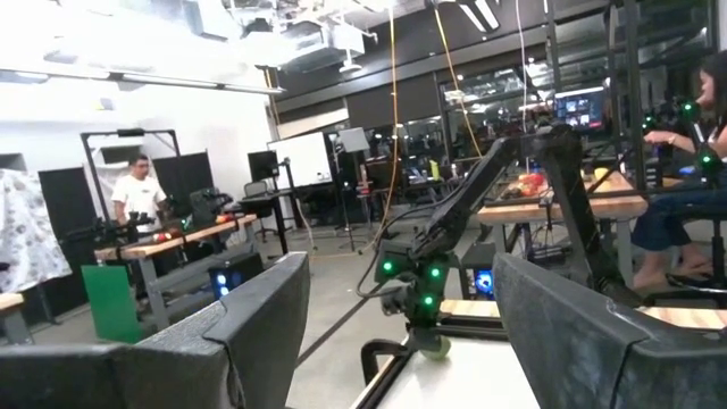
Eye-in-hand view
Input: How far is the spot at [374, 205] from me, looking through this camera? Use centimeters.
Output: About 487 cm.
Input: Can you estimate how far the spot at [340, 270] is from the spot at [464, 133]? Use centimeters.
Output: About 235 cm.
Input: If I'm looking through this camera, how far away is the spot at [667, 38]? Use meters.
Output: About 4.06 m.
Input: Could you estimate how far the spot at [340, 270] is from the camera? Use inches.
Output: About 161 in.
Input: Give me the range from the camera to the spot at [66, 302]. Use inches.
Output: About 149 in.
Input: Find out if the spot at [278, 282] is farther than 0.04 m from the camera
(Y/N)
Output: Y.
